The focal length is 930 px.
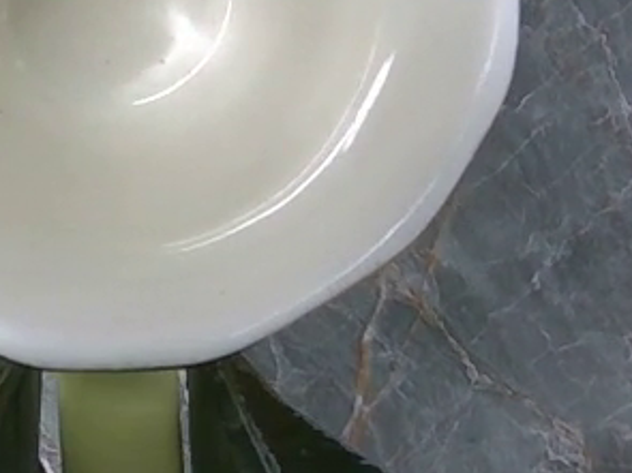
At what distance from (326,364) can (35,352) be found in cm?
14.2

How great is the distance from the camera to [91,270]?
0.10m

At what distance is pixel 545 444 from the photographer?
24.3 centimetres

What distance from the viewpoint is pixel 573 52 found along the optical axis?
0.727ft

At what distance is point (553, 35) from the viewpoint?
22.0 cm

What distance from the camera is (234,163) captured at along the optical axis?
0.356ft

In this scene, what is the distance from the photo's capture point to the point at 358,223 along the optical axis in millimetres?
97

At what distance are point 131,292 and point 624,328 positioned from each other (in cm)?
17.1

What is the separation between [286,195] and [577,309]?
149 mm

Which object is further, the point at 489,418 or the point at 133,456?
the point at 489,418

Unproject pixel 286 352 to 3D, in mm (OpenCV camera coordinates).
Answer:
(-8, 28, 226)

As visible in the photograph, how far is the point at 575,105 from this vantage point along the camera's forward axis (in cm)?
22.4

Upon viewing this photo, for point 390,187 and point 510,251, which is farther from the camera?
point 510,251

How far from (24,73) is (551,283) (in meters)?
0.15

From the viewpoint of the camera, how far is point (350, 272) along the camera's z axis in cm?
9.5

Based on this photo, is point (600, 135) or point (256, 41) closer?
point (256, 41)

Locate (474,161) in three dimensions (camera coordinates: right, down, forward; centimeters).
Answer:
(3.5, -1.7, 22.3)

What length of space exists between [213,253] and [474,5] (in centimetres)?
3.6

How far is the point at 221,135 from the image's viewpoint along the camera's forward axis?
112 mm

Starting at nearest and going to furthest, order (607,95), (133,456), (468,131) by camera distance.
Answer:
(468,131) < (133,456) < (607,95)

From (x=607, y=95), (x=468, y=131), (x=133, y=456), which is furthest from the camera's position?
(x=607, y=95)

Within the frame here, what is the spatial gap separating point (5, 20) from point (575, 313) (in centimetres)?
16.5

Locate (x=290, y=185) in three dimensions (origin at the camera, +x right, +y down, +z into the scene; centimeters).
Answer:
(-0.3, -0.6, 10.4)
